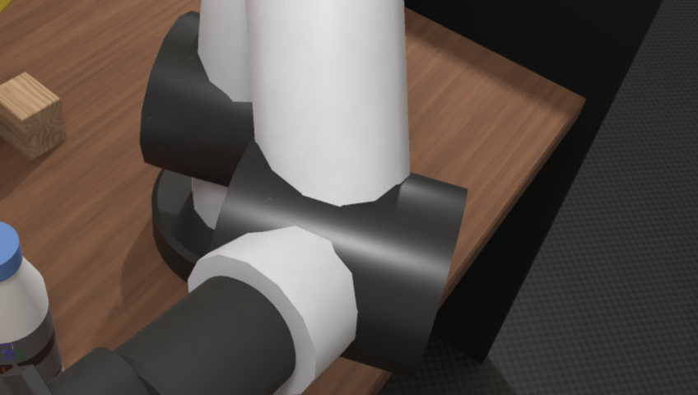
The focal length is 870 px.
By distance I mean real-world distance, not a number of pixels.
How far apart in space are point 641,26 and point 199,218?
19.20 inches

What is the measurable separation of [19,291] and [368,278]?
182mm

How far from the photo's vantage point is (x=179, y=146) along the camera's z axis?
1.685 ft

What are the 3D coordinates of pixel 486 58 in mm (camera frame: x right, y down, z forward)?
(125, -128, 799)

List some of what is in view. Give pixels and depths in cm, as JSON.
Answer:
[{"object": "block", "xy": [30, 116], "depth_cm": 62.0}]

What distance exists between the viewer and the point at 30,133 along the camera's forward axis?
63.0 centimetres

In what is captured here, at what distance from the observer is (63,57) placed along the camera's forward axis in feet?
2.38

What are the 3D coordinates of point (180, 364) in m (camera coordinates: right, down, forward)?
(-0.067, 0.067, 0.347)

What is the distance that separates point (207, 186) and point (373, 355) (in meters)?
0.19

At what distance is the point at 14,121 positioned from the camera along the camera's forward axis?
62.5cm

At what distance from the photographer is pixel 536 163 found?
0.72 m

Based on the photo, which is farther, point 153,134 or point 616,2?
point 616,2

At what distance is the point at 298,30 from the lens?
39.4cm

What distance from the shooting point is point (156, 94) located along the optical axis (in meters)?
0.50

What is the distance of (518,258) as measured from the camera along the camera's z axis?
1.13 meters

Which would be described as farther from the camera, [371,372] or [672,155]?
[672,155]

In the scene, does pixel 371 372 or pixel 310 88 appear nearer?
pixel 310 88

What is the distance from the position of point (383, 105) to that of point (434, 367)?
0.94 m
